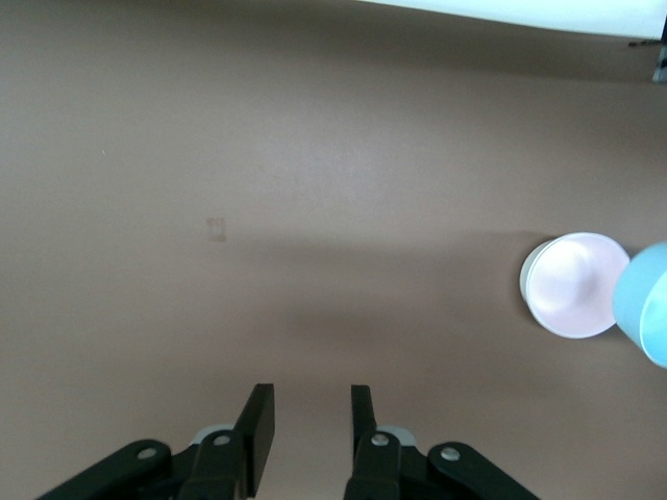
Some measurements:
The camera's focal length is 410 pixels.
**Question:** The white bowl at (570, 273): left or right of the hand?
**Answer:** right

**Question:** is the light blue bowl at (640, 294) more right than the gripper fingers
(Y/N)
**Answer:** Y

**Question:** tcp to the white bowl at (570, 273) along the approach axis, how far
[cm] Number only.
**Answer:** 33

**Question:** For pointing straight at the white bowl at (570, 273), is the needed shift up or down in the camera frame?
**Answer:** up

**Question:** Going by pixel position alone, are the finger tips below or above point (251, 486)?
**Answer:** above

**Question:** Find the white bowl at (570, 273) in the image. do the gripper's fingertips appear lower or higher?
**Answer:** lower

